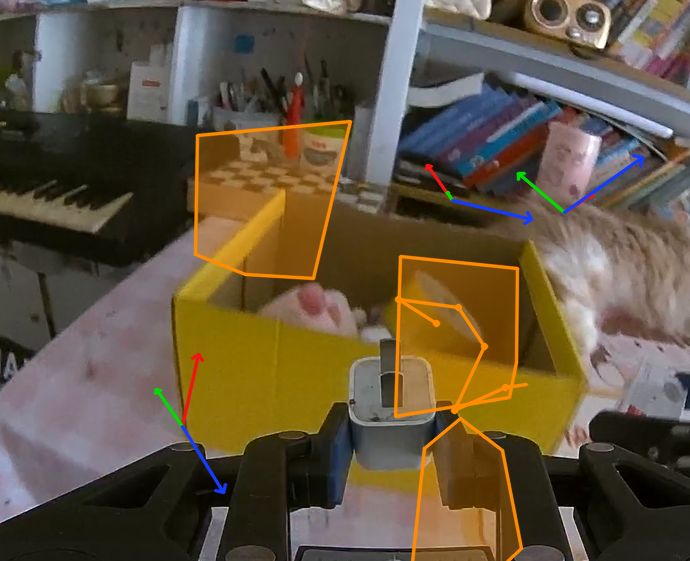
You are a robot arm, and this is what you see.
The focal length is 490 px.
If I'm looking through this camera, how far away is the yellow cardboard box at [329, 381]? around 26.7 cm
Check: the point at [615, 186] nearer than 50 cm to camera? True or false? false
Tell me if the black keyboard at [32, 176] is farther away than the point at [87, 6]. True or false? false
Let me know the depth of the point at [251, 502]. around 7.4 cm
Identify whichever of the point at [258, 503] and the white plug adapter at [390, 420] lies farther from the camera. the white plug adapter at [390, 420]
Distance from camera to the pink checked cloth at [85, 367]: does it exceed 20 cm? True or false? true
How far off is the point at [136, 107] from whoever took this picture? around 89.9 cm
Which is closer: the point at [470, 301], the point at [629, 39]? the point at [470, 301]
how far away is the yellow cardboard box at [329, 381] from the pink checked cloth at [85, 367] around 23.0 cm
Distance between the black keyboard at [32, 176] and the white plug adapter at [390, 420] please around 79.5 cm
